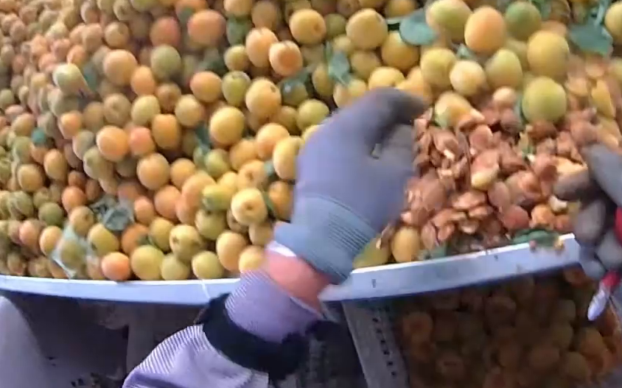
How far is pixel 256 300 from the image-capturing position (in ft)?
0.84

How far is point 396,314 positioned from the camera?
0.73 m

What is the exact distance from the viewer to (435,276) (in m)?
0.38

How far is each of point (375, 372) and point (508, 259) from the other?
30.5 centimetres

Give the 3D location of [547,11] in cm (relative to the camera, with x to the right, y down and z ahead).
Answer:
(24.6, -18.9, 40.1)

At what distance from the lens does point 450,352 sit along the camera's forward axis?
2.118ft

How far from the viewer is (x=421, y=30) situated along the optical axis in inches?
18.28

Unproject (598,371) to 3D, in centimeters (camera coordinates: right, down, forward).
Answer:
(40.6, 28.3, 53.8)

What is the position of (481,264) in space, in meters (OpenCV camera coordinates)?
(0.142, 0.063, 0.363)

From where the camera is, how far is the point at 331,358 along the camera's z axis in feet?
2.41

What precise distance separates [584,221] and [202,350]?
250 millimetres

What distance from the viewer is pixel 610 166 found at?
0.786 ft

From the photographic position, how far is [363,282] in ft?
1.33

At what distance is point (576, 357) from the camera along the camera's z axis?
1.821 feet
